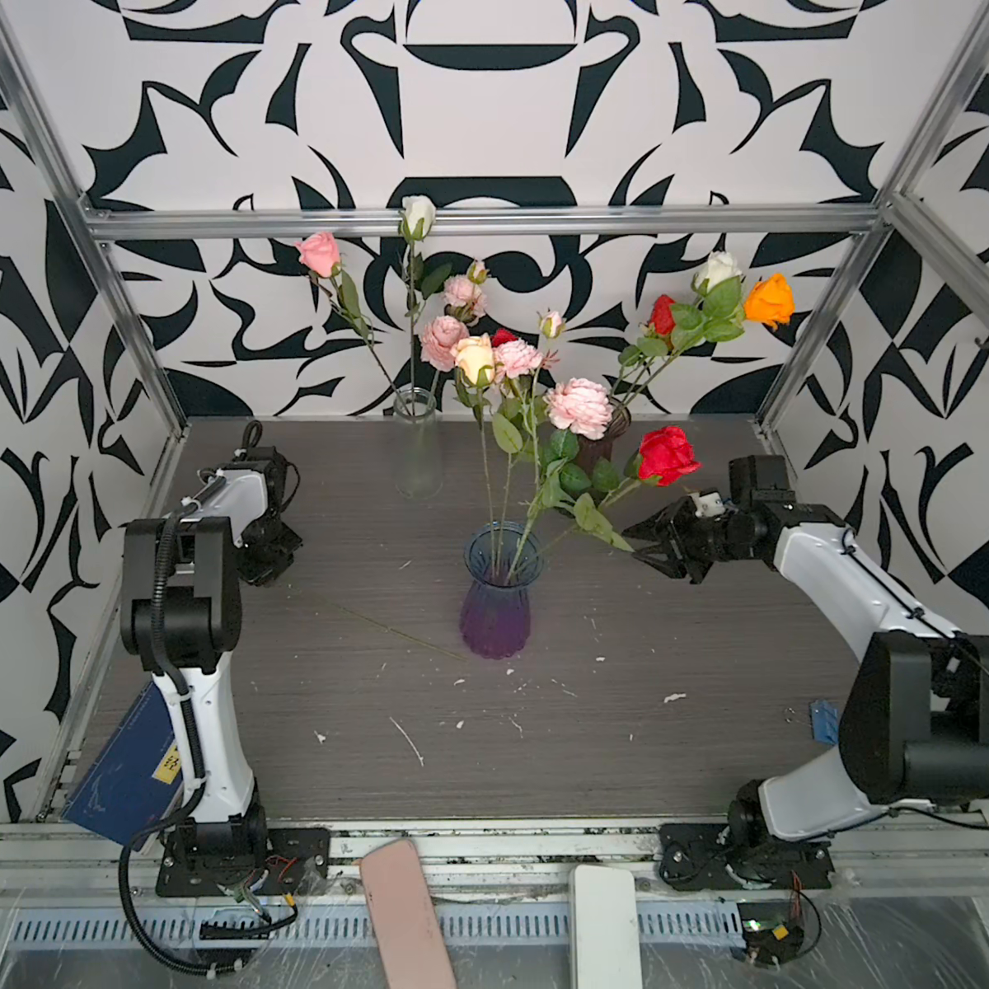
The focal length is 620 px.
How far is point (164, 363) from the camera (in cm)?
118.6
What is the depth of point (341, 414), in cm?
127.6
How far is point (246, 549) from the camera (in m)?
0.895
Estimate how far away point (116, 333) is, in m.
1.089
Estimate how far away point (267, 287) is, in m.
1.051
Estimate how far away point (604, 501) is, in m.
0.696
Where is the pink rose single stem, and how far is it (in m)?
(343, 291), 0.891 m
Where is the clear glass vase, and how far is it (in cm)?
(417, 437), 104.7 cm
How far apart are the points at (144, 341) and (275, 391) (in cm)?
24.7
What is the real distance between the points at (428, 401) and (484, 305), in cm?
17.1
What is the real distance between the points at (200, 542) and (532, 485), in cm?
38.8
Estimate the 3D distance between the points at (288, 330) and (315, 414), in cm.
19.1
